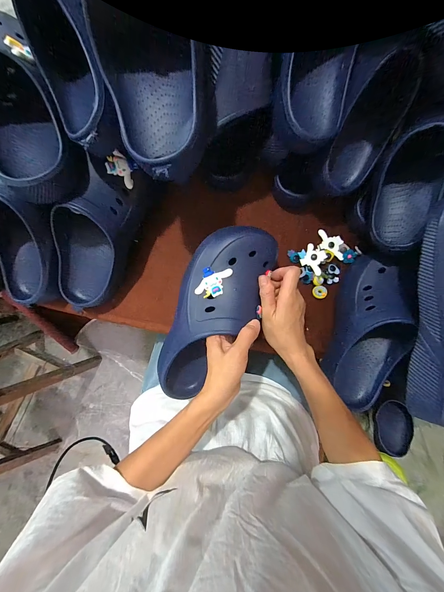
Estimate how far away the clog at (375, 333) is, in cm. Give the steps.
Opposite edges: (386, 261), (353, 411)
True span ≈ 23.8 cm
Apparent span = √((386 - 353)² + (411 - 261)²) = 154 px
Focal length ≈ 240 px
Distance = focal length · true span / apparent span = 240 · 23.8 / 154 = 37.1 cm
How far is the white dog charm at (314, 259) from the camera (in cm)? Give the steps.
Opposite edges: (298, 254), (321, 269)
True span ≈ 4.6 cm
Apparent span = √((321 - 298)² + (269 - 254)²) = 27 px
Distance = focal length · true span / apparent span = 240 · 4.6 / 27 = 40.9 cm
